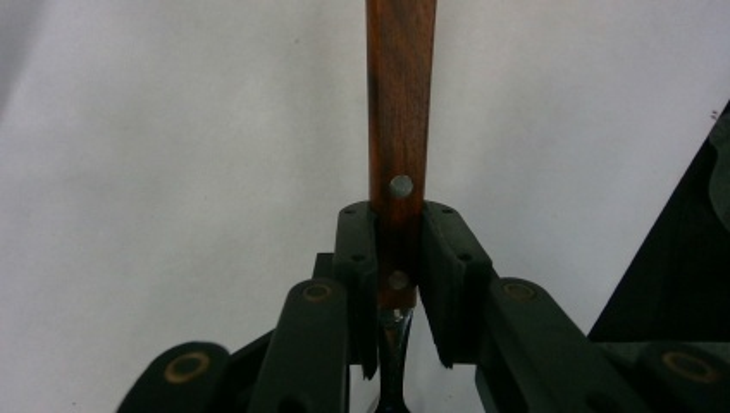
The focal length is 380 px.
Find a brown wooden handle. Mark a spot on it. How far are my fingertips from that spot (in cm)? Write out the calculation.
Where the fingertips would meet: at (396, 231), depth: about 11.4 cm
Brown wooden handle: at (402, 19), depth: about 7.2 cm
Forward = object depth - fingertip depth = 7.2 - 11.4 = -4.2 cm
Right of the fingertips: about -0.2 cm
Down from the fingertips: about -4.4 cm
Straight-line distance = sqrt(forward^2 + right^2 + down^2) = sqrt((-4.2)^2 + (-0.2)^2 + (-4.4)^2) = 6.1 cm
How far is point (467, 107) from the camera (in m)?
0.129
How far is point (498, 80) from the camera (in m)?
0.129
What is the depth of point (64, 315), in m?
0.128
